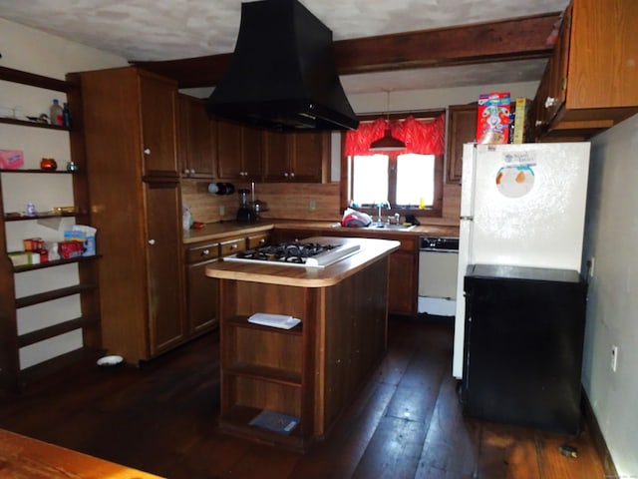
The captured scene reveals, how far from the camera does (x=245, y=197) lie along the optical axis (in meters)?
5.42

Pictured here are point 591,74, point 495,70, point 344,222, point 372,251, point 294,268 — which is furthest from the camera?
point 344,222

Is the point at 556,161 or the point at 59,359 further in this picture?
the point at 59,359

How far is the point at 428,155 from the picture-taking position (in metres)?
4.74

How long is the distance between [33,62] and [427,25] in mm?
2607

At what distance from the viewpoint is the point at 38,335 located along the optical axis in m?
2.93

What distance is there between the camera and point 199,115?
3967 millimetres

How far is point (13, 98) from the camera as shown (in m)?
2.83

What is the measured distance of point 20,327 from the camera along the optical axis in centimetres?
295

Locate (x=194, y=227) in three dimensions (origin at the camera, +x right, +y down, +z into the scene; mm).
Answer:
(-1230, -123, 4367)

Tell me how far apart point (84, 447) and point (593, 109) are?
2864 mm

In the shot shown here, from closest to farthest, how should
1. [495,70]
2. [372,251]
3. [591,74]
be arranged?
[591,74] < [372,251] < [495,70]

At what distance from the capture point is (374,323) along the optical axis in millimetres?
3148

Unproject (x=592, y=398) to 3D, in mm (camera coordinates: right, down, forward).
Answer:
(1548, 900, 2494)

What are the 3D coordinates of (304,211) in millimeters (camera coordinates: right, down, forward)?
(-175, -344, 5332)

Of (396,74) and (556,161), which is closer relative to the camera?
(556,161)

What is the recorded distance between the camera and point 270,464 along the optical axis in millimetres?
2109

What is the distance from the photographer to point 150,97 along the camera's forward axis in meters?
3.05

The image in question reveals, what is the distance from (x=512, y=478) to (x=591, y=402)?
827 millimetres

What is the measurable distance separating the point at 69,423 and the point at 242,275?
1340 mm

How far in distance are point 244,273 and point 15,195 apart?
1802mm

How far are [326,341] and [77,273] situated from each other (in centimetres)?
215

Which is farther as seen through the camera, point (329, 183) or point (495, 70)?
point (329, 183)
